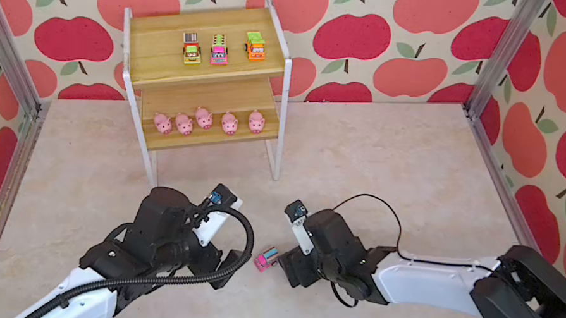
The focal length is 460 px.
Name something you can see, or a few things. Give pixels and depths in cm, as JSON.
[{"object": "small pink toy car", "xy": [219, 57], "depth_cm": 82.1}, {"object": "green orange toy truck", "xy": [255, 47], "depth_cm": 83.1}, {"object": "brown toy block car", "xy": [192, 50], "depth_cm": 82.5}, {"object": "two-tier wooden shelf", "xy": [195, 81], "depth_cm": 81.6}]
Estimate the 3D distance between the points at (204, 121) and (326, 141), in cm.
35.9
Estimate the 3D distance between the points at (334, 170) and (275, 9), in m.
0.412
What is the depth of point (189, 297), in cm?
90.9
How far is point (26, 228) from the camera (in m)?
1.011
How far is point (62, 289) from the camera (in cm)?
53.4
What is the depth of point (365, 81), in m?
1.227
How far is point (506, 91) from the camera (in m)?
1.144
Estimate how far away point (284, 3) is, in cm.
105.0
